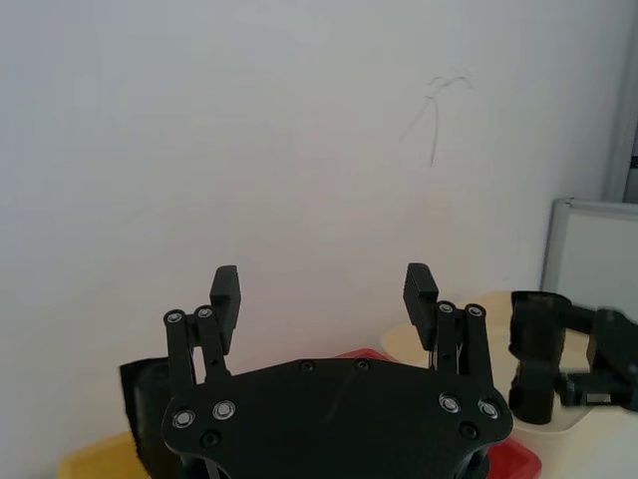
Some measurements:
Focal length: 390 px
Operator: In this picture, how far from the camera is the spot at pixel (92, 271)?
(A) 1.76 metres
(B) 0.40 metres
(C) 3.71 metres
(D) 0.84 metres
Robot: B
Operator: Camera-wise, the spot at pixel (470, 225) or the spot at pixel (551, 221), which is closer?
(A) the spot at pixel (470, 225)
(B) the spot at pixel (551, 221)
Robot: A
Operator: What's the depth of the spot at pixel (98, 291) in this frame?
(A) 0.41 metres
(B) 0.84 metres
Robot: A
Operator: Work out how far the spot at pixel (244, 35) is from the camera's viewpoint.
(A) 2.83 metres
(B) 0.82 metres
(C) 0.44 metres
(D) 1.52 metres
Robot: C
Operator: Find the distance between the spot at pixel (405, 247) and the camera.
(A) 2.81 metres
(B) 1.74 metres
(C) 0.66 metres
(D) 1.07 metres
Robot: C
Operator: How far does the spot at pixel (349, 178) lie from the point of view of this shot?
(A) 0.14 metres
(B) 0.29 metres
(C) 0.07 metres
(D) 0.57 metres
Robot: D
